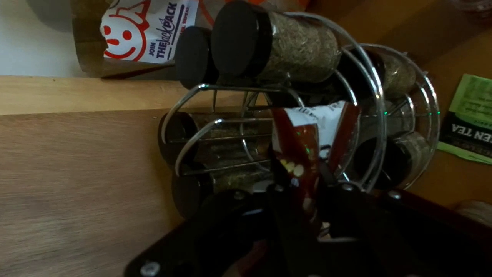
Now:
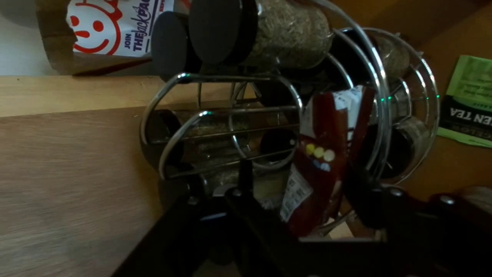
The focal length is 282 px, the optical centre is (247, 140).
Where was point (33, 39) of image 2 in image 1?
[64, 42]
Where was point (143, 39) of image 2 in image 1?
[166, 47]
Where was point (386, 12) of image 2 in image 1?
[395, 30]
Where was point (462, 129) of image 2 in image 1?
[462, 144]
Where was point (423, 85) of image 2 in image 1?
[427, 102]
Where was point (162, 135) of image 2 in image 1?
[179, 135]
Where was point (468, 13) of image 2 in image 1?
[472, 36]
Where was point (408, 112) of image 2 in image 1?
[411, 127]
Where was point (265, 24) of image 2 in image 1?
[278, 44]
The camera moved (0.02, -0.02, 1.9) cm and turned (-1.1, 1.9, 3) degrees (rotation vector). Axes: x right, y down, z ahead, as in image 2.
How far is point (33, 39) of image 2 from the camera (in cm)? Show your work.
Match in image 1: (64, 42)
Lens distortion: small
Corrected for the turn = (64, 42) rotated by (1.1, -1.9, -3) degrees = (44, 44)
Shift in x = 44 - 33 = 11 px
Pixels from centre = 44 - 247 = -203 px
Depth = (focal length * move right - pixels from centre * move ahead) / shift = (282 * 0.02 - (-203) * 1.9) / 11 = (5.64 - (-385.7)) / 11 = 391.34 / 11 = 35.6 cm
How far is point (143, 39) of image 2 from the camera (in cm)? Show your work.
Match in image 1: (166, 47)
Lens distortion: small
Corrected for the turn = (166, 47) rotated by (1.1, -1.9, -3) degrees = (150, 45)
Shift in x = 150 - 143 = 7 px, too small to triangulate
Depth by eye ~ 27.1 cm
